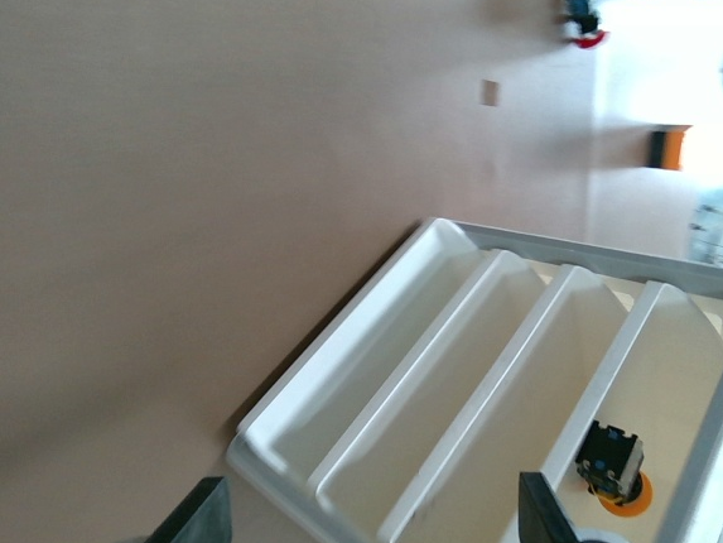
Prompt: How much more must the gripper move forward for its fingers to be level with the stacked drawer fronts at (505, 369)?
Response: Around 186 mm forward.

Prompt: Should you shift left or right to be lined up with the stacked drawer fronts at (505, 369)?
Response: It's right for the stacked drawer fronts at (505, 369).

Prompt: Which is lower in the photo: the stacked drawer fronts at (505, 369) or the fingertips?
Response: In the photo, the fingertips appear lower than the stacked drawer fronts at (505, 369).

